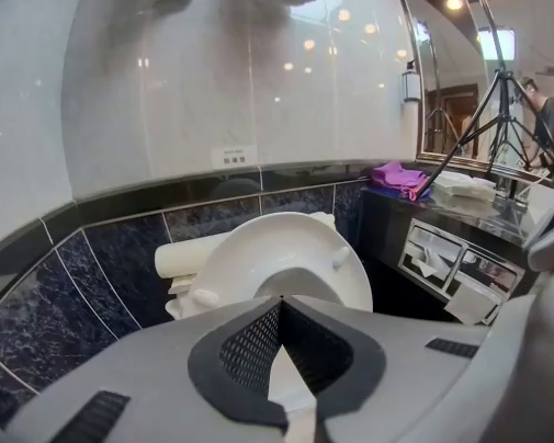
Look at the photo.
From the look of it, point (x=177, y=134) is 11.3 inches from the camera.
The depth of point (x=135, y=264) is 13.8 inches.
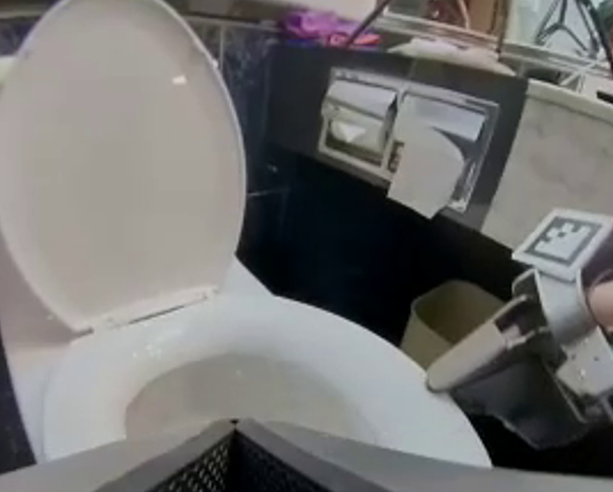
From the look of it, point (x=547, y=295) is 9.5 inches from the camera.
The depth of point (x=3, y=449) is 21.1 inches.
